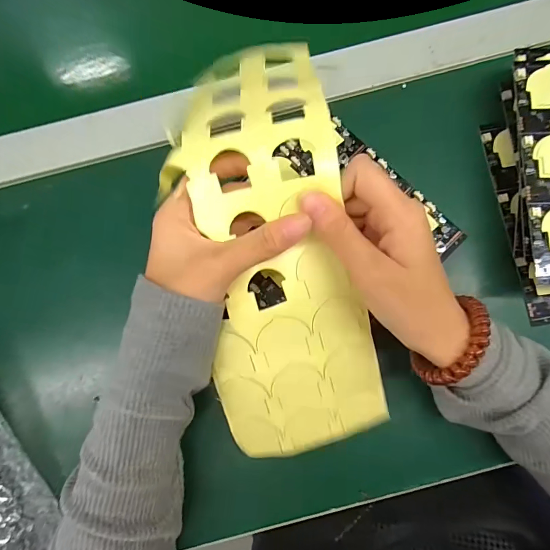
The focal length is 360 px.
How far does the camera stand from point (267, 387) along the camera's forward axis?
22.7cm

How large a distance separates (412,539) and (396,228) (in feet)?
0.823

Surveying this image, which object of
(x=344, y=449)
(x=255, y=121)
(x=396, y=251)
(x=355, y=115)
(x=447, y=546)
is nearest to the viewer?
(x=396, y=251)

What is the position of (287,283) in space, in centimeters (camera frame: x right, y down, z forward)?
(0.7, 0.5, 21.3)

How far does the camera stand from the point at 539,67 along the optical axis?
9.98 inches

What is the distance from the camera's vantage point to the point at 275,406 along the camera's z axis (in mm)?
233

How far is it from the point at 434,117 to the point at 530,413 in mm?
270

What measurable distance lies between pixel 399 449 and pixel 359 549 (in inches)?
3.32

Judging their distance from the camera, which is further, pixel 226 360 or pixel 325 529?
pixel 325 529

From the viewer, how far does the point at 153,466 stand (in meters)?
0.207

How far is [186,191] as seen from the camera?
0.198 meters

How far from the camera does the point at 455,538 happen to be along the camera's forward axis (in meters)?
0.266

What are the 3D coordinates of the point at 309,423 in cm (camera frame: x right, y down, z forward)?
(2.3, 10.1, 24.4)

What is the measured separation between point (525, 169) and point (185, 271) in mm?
235

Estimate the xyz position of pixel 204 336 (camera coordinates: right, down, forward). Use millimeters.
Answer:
(-38, 33, 194)

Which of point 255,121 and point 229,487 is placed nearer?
point 255,121

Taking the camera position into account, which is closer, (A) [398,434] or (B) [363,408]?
(B) [363,408]

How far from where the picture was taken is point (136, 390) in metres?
0.186

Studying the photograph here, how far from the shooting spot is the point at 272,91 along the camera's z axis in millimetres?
215

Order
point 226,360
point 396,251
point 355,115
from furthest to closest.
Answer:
point 355,115, point 226,360, point 396,251

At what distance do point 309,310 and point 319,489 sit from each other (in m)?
0.201

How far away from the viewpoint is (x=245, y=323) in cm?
21.1

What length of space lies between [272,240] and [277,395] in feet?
0.333
